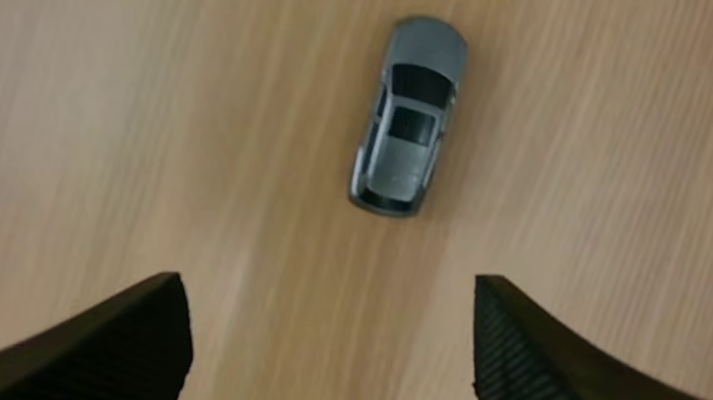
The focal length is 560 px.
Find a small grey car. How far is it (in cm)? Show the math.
Pixel: (409, 116)
Opposite edges: (379, 213), (438, 19)
Size in the image = √((438 − 379)² + (213 − 19)²) = 203 px
True size ≈ 6.8 cm
Depth = focal length × true size ÷ size in the image = 560 × 6.8 ÷ 203 = 18.8 cm
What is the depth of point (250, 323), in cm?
20.0
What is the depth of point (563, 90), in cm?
20.3
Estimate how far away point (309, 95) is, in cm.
19.6
